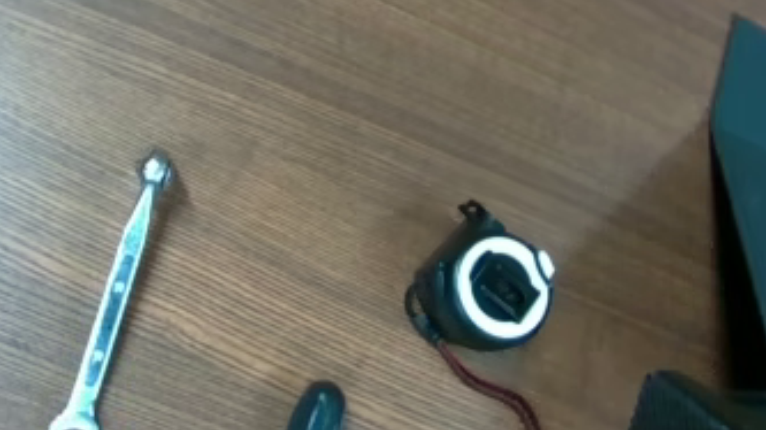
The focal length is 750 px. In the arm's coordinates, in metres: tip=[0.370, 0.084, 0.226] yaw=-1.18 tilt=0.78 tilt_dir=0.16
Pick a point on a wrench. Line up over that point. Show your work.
Wrench: pixel (77, 419)
Going straight down, the gripper lands at: (152, 380)
Error right in the picture ≈ -0.030 m
Error up in the picture ≈ -0.016 m
Picture right, in the arm's axes = (cos(yaw), sin(yaw)) = (cos(-1.18), sin(-1.18)) = (0.381, -0.925)
Picture up, in the arm's axes = (-sin(yaw), cos(yaw)) = (0.925, 0.381)
Move = error right · picture right + error up · picture up = -0.030 · (0.381, -0.925) + (-0.016) · (0.925, 0.381) = (-0.026, 0.022) m
Target = tip + move = (0.370, 0.084) + (-0.026, 0.022) = (0.344, 0.106) m
Distance to move = √((-0.026)² + 0.022²) = 0.034 m
Lined up before the move (within 0.02 m)? 0.034 ≥ 0.02, so no
